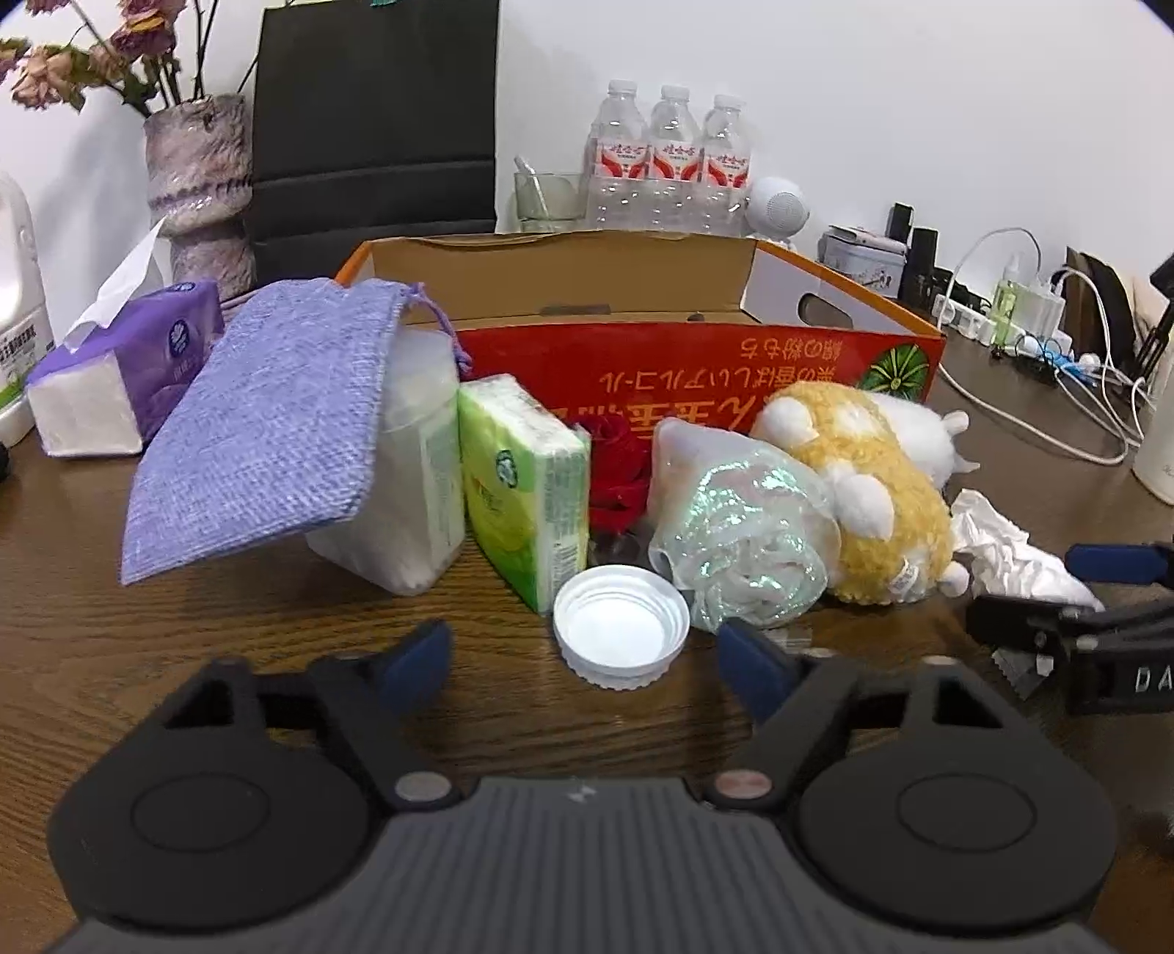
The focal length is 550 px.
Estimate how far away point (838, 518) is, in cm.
16.4
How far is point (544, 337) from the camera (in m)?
0.206
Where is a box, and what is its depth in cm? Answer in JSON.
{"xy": [646, 326], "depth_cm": 21.1}
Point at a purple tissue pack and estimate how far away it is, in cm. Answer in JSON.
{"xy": [140, 379], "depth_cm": 22.8}
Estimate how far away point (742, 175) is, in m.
0.537
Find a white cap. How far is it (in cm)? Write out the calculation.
Pixel: (621, 621)
Edge pixels: (553, 627), (688, 627)
Apparent size = 688 - 553 = 135 px
Actual size ≈ 4.0 cm
Depth = focal length · actual size / apparent size = 550 · 4.0 / 135 = 16.3 cm
